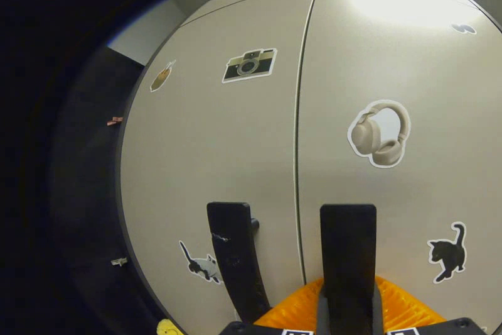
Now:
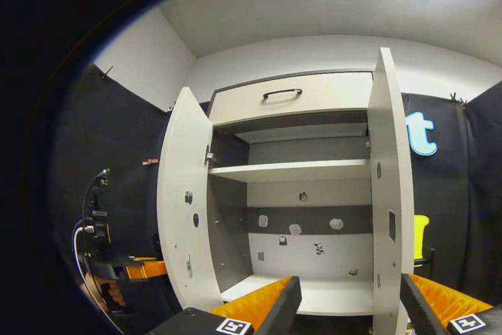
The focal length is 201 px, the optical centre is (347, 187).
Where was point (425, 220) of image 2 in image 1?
hidden
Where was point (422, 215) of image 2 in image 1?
hidden
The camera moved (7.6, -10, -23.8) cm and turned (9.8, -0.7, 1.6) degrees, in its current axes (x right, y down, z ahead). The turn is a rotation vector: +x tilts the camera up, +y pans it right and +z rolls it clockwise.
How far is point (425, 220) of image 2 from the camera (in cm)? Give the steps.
In image 1: hidden, so can't triangulate
Depth ≈ 86.9 cm
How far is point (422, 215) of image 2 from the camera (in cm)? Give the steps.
In image 1: hidden, so can't triangulate
Depth ≈ 87.1 cm
